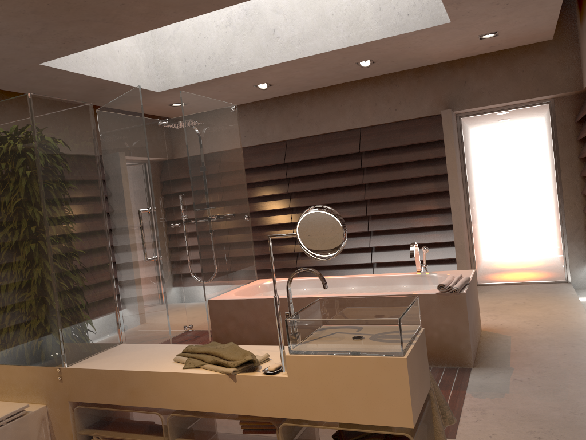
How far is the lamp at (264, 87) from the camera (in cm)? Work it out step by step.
Opposite edges: (255, 86), (270, 86)
Physical span ≈ 16.2 cm
Apparent span = 270 - 255 = 15 px
Focal length ≈ 510 px
Distance = focal length × physical span / apparent span = 510 × 16.2 / 15 = 550.8 cm
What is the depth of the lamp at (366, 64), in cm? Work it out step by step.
Opposite edges: (358, 65), (374, 62)
Physical span ≈ 15.6 cm
Apparent span = √((374 - 358)² + (65 - 62)²) = 16 px
Distance = focal length × physical span / apparent span = 510 × 15.6 / 16 = 497.2 cm
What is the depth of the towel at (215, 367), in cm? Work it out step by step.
Opposite edges: (174, 361), (269, 359)
Physical span ≈ 38.7 cm
Apparent span = √((269 - 174)² + (361 - 359)²) = 95 px
Distance = focal length × physical span / apparent span = 510 × 38.7 / 95 = 207.8 cm
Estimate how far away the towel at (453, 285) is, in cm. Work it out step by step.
Opposite edges: (437, 285), (469, 282)
Physical span ≈ 22.4 cm
Apparent span = √((469 - 437)² + (285 - 282)²) = 32 px
Distance = focal length × physical span / apparent span = 510 × 22.4 / 32 = 357.0 cm
